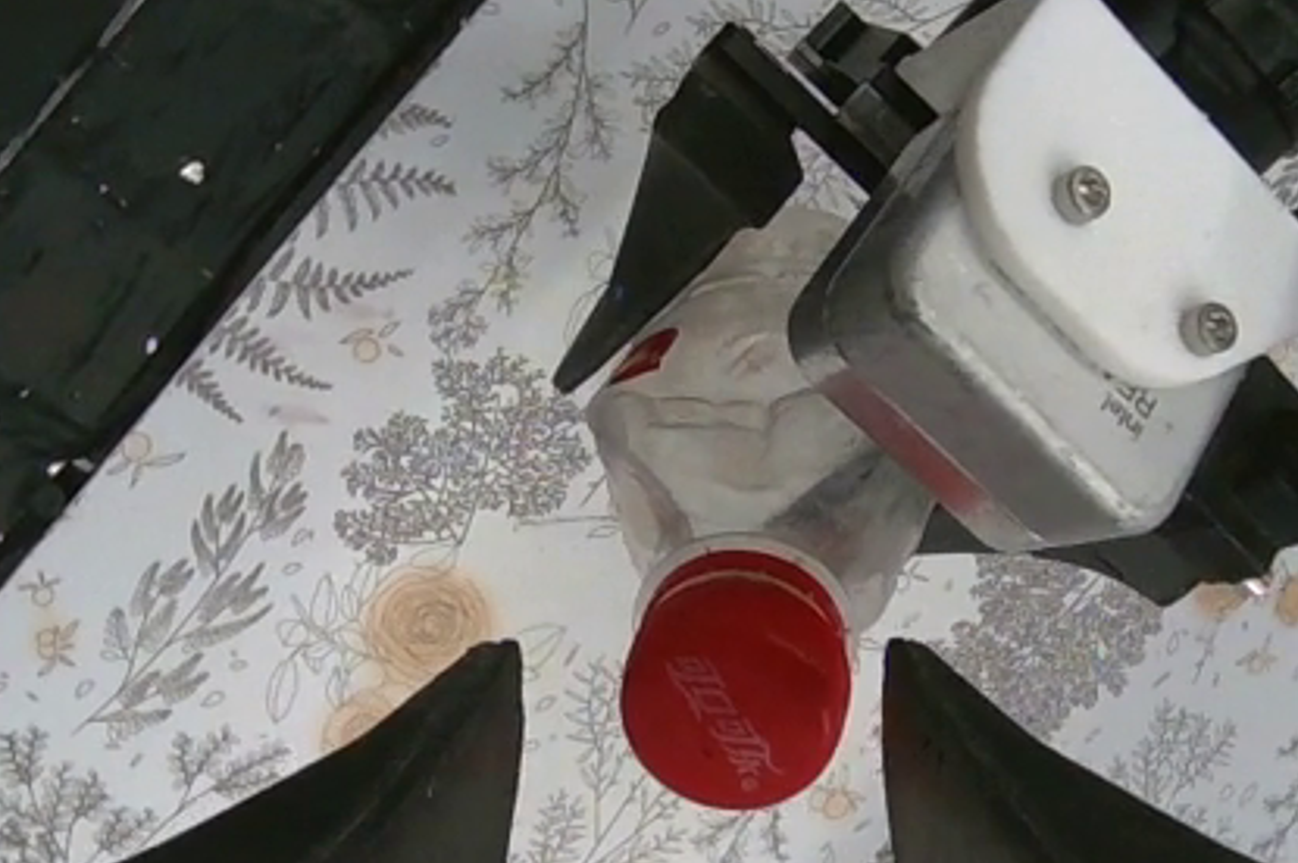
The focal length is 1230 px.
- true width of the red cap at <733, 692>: 29 mm.
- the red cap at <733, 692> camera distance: 155 mm.
